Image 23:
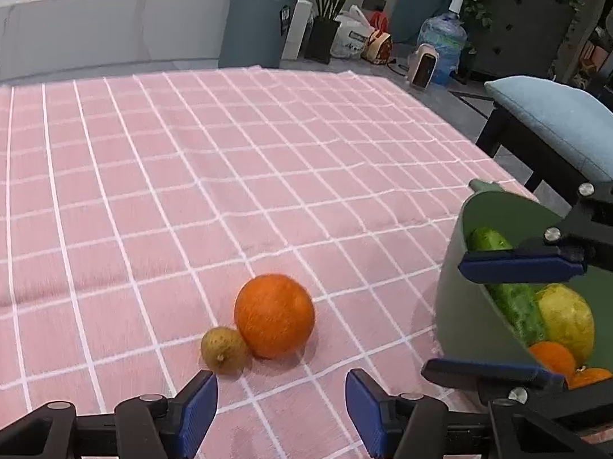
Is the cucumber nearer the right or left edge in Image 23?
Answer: right
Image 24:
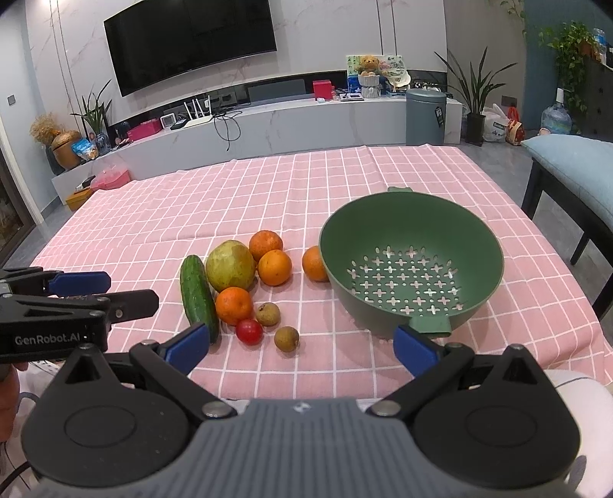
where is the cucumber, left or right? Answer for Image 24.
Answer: left
